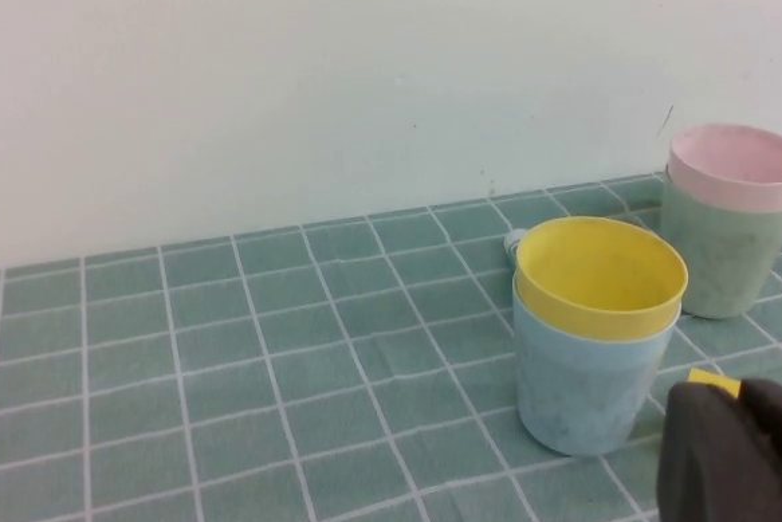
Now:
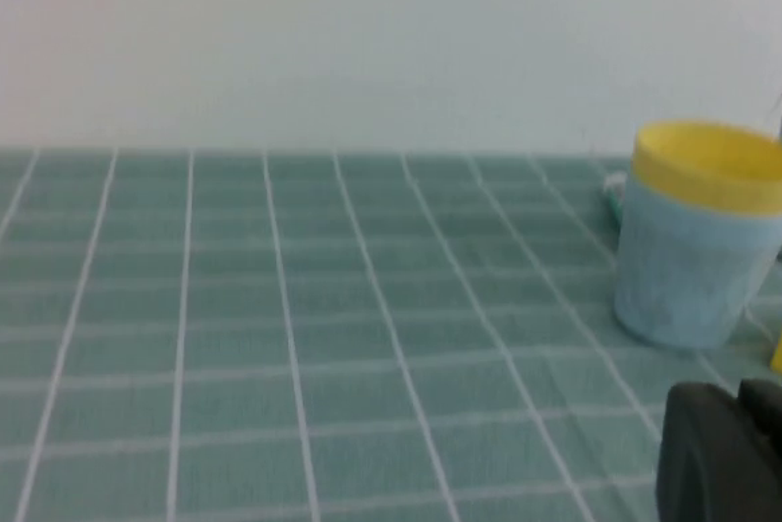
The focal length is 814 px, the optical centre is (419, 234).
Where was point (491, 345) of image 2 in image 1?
[402, 484]
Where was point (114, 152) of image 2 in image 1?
[1, 274]
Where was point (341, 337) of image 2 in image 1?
[249, 495]
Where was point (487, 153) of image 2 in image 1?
[390, 212]
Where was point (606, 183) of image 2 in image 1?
[507, 240]
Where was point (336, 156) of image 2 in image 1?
[234, 240]
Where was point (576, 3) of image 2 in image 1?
[460, 64]
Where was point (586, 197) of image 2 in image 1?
[489, 256]
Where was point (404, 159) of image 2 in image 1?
[304, 233]
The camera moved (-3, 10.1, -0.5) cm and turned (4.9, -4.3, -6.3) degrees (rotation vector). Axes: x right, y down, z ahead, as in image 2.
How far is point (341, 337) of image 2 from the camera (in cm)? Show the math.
In image 1: (249, 495)
Lens distortion: small
Without the rotation = (249, 495) rotated by (-4.9, 4.3, 6.3) degrees = (276, 552)
Shift in y = 552 − 337 = 215 px
Pixels from centre = 552 − 234 = 318 px
Depth = (focal length × move down − pixels from centre × move ahead) / shift = (814 × 10.1 − 318 × (-0.5)) / 215 = (8221.4 − (-159)) / 215 = 8380.4 / 215 = 39.0 cm
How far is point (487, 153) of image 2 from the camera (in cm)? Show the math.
In image 1: (390, 212)
Lens distortion: small
Without the rotation = (390, 212) rotated by (-4.9, 4.3, 6.3) degrees = (450, 282)
Shift in y = 282 − 153 = 129 px
Pixels from centre = 282 − 234 = 48 px
Depth = (focal length × move down − pixels from centre × move ahead) / shift = (814 × 10.1 − 48 × (-0.5)) / 129 = (8221.4 − (-24)) / 129 = 8245.4 / 129 = 63.9 cm
